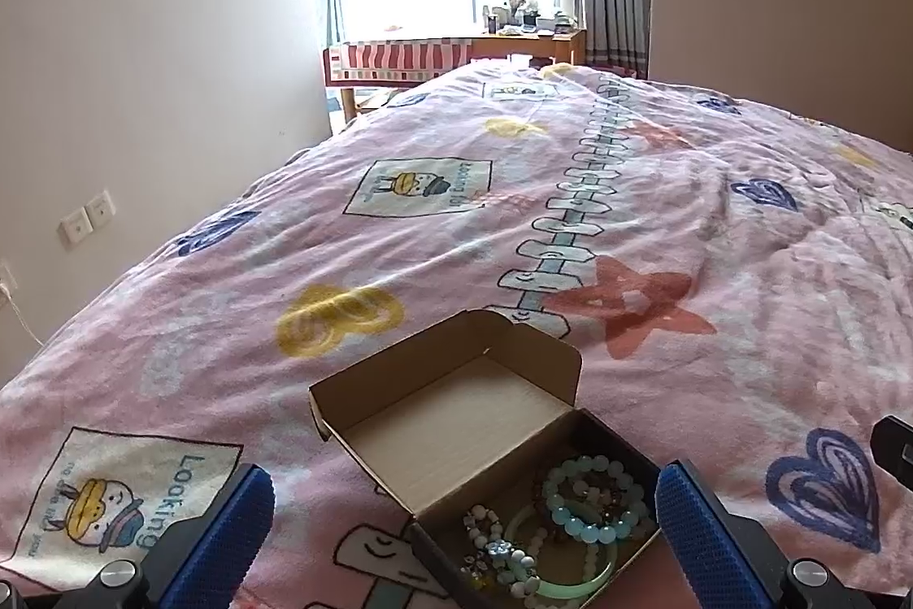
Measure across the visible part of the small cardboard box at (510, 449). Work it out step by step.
Real span ~ 15.0 cm
Opposite edges: (405, 533), (574, 399)
Apparent span = sqrt((574 - 405)**2 + (533 - 399)**2) = 216 px
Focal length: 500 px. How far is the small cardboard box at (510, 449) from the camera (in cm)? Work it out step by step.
Depth = focal length * real span / apparent span = 500 * 15.0 / 216 = 34.7 cm
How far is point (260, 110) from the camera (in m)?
1.656
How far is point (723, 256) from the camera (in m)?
0.552
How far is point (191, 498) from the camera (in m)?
0.318
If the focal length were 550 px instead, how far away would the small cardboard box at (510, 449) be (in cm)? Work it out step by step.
Depth = focal length * real span / apparent span = 550 * 15.0 / 216 = 38.2 cm
